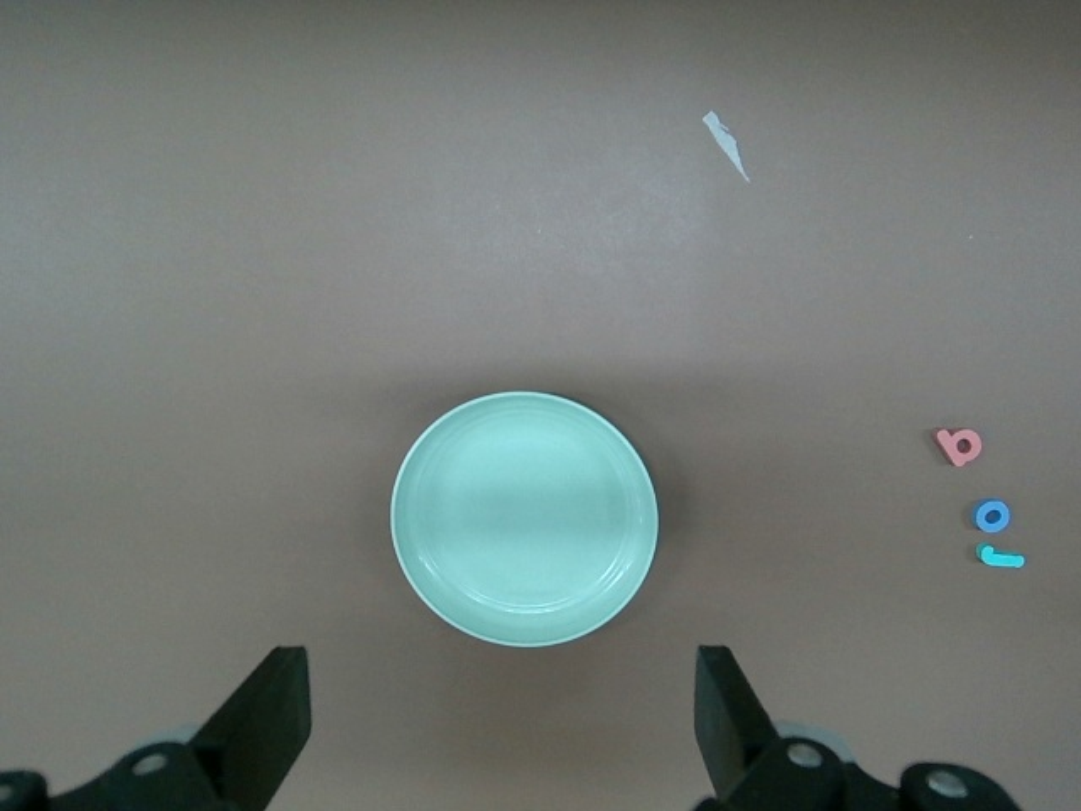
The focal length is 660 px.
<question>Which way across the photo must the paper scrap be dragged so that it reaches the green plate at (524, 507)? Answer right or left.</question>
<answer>Left.</answer>
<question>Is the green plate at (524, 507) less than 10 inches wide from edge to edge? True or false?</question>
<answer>True.</answer>
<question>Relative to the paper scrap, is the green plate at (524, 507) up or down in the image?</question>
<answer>Down.</answer>
